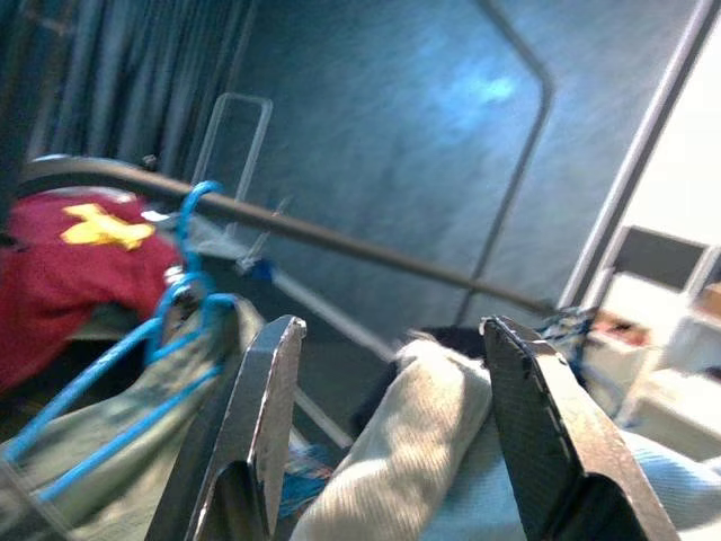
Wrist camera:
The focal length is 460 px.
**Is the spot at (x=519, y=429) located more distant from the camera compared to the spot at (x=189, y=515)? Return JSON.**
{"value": true}

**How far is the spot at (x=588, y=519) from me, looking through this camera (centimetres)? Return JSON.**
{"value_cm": 6.8}

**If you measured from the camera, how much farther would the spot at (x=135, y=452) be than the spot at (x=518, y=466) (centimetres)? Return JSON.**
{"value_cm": 24.2}

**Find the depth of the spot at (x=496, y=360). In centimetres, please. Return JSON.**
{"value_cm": 10.1}

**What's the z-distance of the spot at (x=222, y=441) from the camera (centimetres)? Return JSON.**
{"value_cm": 6.8}

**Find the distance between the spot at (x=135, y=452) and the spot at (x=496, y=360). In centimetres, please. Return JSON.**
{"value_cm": 31.5}

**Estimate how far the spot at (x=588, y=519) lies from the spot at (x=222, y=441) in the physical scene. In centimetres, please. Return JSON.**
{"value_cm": 5.6}

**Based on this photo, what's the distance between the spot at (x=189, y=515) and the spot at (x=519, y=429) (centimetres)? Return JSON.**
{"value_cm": 5.6}

